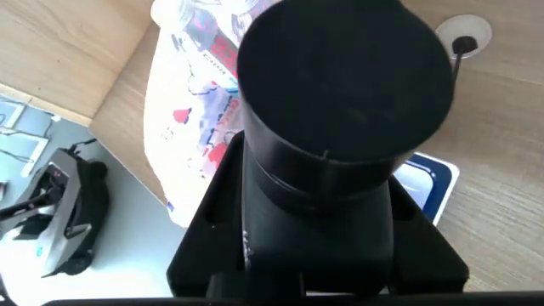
Between pixel <532, 84> and pixel <65, 19>, the one that comes first in depth is pixel <532, 84>.
From where the picture was taken, pixel <61, 80> is about 56.9 cm away.
Along the camera's viewing axis, pixel <526, 252> is 25.2 cm out.
Behind pixel <490, 129>, at a greater camera distance, sits pixel <121, 144>, by 24.4 cm.
Measured in 3D, the distance from pixel <526, 252> to pixel <484, 148> is 10.2 cm.
Looking through the camera, pixel <484, 148> is about 28.8 cm away.
From pixel <61, 80> to pixel <490, 129> it is 72.3 cm.
